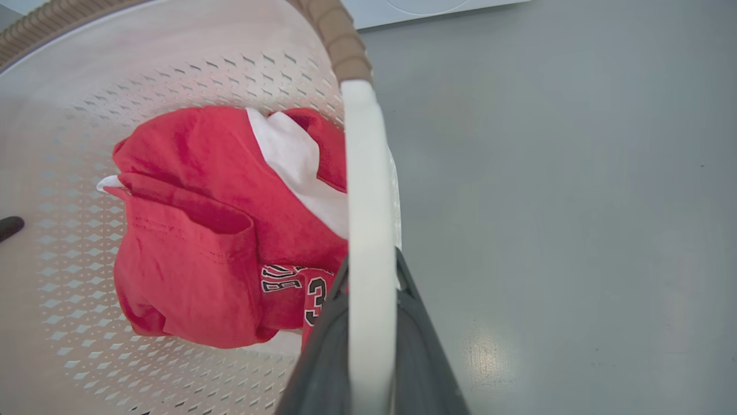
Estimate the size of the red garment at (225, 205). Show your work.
Real size ≈ 14.5 cm
Opposite edges: (220, 107), (234, 346)
Size in pixels = √((234 - 220)² + (346 - 107)²) = 239 px
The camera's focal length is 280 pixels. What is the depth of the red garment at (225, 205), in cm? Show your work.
Distance from the camera = focal length × real size / size in pixels = 280 × 14.5 / 239 = 17.0 cm
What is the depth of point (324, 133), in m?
0.164
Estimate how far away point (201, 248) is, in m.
0.158
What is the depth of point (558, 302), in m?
0.206
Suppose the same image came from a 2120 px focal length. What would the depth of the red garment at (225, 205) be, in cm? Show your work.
Distance from the camera = focal length × real size / size in pixels = 2120 × 14.5 / 239 = 128.6 cm
